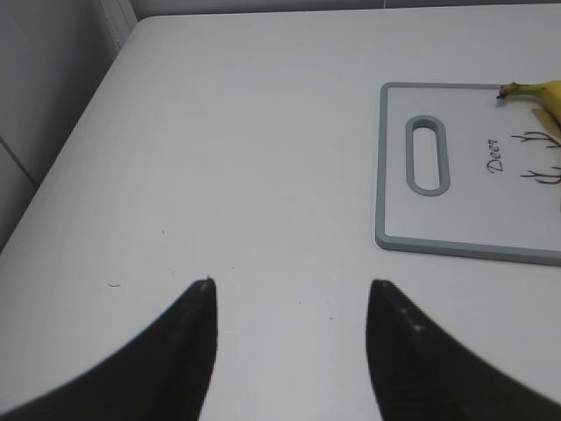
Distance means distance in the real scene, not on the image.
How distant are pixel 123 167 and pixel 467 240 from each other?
1.180ft

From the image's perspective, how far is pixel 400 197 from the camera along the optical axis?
40.7 cm

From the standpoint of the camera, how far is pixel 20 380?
0.342 m

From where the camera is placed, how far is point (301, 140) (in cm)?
47.4

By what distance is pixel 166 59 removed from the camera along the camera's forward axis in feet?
1.993

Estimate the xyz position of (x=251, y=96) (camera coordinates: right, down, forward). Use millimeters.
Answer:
(-39, -126, 534)

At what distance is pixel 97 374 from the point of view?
74 millimetres

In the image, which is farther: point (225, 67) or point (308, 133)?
point (225, 67)

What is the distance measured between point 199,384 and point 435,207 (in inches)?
13.23

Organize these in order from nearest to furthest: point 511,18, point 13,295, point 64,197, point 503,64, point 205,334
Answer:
point 205,334 → point 13,295 → point 64,197 → point 503,64 → point 511,18

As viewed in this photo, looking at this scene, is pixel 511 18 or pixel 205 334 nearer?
pixel 205 334

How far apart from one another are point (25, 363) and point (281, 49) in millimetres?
461

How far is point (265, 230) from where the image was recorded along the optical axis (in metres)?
0.405

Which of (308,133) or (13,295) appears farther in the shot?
(308,133)

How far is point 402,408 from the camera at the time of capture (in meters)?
0.090

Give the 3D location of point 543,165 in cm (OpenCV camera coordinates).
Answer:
(24.7, -3.0, 41.2)

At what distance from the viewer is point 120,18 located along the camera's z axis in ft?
2.182

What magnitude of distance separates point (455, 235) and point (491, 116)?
0.534 ft

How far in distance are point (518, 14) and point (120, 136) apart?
53.7 centimetres

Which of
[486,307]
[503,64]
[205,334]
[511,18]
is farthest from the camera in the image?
[511,18]

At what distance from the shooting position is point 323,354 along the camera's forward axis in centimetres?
32.8

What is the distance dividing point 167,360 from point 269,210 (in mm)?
340

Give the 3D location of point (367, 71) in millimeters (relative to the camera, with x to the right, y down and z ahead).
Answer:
(106, -157, 538)
